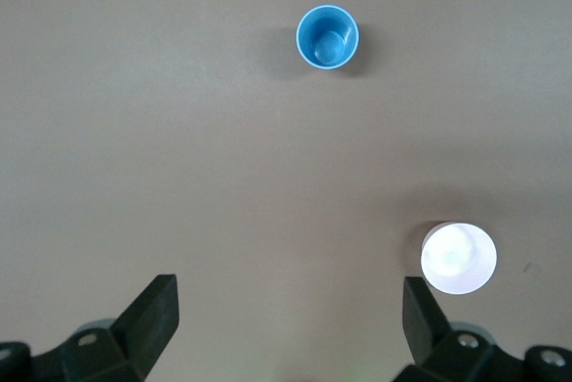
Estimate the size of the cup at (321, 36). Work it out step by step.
True size ≈ 8.7 cm
Opposite edges: (296, 36), (358, 36)
Size in the image = 358 − 296 = 62 px
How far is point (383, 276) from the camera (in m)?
0.660
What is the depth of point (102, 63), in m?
0.630
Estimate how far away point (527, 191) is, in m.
0.629
